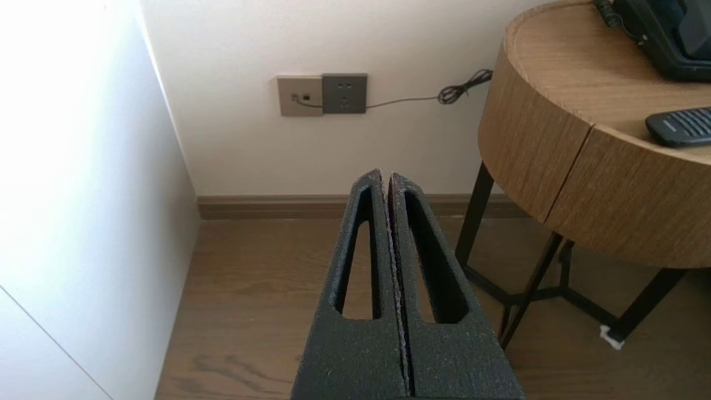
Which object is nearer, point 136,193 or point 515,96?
point 515,96

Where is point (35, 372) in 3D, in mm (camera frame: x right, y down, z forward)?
(-386, 208, 529)

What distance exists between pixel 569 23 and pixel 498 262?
595 mm

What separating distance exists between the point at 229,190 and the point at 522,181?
76.9 cm

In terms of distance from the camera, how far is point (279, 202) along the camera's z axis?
3.755 ft

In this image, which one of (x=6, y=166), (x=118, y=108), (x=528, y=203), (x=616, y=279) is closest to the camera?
(x=6, y=166)

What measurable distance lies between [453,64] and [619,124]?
44.5 cm

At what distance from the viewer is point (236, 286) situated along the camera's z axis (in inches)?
40.67

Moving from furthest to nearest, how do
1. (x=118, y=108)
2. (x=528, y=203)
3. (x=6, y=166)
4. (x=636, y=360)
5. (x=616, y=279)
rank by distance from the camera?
(x=616, y=279) → (x=636, y=360) → (x=118, y=108) → (x=528, y=203) → (x=6, y=166)

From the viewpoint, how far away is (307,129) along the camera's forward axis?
982 millimetres

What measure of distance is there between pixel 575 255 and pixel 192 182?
949mm

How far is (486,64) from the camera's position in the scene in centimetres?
87.0

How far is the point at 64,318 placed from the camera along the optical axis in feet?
1.917

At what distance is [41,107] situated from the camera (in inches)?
20.78

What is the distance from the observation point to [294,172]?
1.081 meters

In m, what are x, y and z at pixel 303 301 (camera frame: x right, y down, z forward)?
(-0.116, 0.227, 1.007)

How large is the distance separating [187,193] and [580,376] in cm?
93.6

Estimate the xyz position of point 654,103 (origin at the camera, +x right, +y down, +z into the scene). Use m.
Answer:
(0.339, -0.110, 0.506)

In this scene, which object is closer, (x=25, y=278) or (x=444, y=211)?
(x=25, y=278)

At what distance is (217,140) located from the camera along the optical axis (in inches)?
39.36

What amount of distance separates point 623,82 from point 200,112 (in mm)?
766

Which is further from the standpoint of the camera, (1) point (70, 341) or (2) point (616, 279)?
(2) point (616, 279)

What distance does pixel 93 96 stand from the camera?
64.1 centimetres
